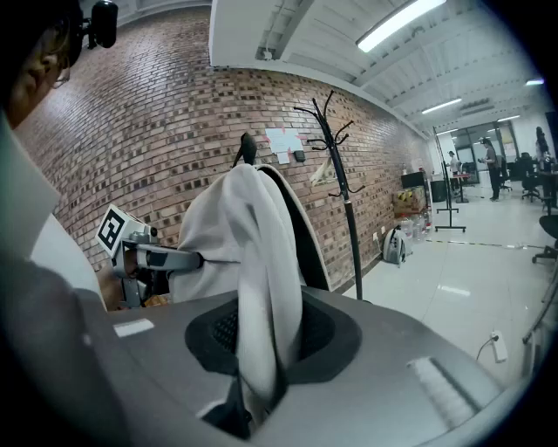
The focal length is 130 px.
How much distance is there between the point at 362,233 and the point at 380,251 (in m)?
0.543

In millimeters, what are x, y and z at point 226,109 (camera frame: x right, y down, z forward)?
(-409, -865, 794)

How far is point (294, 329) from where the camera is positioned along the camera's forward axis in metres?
0.078

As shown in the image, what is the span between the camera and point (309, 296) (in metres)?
0.085

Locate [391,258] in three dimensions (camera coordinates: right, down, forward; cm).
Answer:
(143.8, 47.5, 134.9)

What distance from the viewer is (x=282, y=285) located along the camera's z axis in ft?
0.279

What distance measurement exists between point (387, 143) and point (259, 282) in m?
2.782

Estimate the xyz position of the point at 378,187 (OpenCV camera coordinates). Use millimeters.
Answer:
(1326, -459, 1483)

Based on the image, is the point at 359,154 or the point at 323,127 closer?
the point at 323,127

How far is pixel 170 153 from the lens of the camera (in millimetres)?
678

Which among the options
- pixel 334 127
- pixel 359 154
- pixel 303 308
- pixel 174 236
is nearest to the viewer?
pixel 303 308

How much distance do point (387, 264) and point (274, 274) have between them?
6.539 ft

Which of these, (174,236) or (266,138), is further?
(266,138)

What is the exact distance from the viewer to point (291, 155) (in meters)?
1.002

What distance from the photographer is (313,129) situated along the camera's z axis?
3.553 ft

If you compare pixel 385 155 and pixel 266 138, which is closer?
pixel 266 138

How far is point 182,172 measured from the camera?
0.720m

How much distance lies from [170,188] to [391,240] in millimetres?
2245

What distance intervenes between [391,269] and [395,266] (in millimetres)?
77

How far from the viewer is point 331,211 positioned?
3.821 feet

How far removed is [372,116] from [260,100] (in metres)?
1.922

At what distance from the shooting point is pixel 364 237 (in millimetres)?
1364

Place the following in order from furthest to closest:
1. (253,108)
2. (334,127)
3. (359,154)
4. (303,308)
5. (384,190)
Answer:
(384,190) → (359,154) → (334,127) → (253,108) → (303,308)
